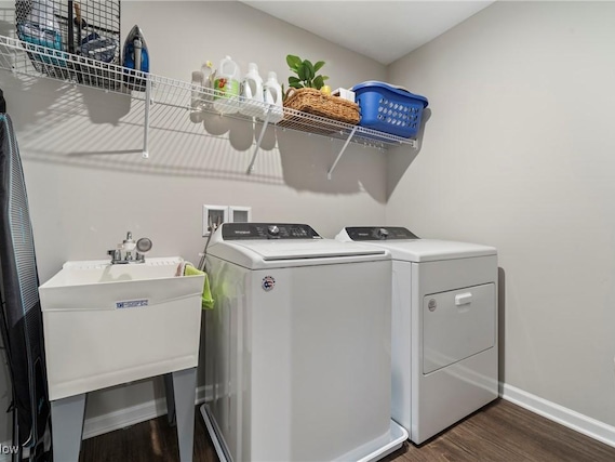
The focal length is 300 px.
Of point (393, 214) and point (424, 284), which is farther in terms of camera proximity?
point (393, 214)

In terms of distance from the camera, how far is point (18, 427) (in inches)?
41.0

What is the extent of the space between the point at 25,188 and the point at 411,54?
260 cm

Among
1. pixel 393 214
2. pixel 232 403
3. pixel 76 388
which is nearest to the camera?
pixel 76 388

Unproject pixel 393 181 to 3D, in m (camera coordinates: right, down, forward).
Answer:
(0.71, -0.41, 2.48)

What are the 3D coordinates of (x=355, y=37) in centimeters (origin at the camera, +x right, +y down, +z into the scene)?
(35, -141, 218)

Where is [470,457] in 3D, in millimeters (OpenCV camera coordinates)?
(720, 996, 1329)

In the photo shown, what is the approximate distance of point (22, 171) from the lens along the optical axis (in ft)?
4.07

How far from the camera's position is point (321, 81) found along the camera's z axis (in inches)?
72.5

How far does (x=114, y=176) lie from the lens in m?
1.48

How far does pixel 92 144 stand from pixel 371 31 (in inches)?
75.2

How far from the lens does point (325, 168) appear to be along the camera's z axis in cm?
221

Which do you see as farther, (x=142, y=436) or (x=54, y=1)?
(x=142, y=436)

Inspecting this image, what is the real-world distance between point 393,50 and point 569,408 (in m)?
2.55

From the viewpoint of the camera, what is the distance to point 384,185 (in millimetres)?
2541

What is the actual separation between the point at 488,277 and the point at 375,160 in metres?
1.24

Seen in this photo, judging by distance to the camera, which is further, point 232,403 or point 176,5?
point 176,5

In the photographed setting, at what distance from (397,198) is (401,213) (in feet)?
0.43

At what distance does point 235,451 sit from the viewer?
114cm

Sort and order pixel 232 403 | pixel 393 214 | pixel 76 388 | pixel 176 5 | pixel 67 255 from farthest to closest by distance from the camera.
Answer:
pixel 393 214 → pixel 176 5 → pixel 67 255 → pixel 232 403 → pixel 76 388

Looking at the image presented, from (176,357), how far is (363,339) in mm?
733

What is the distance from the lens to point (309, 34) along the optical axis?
7.00 feet

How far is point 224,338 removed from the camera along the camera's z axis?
4.16 feet
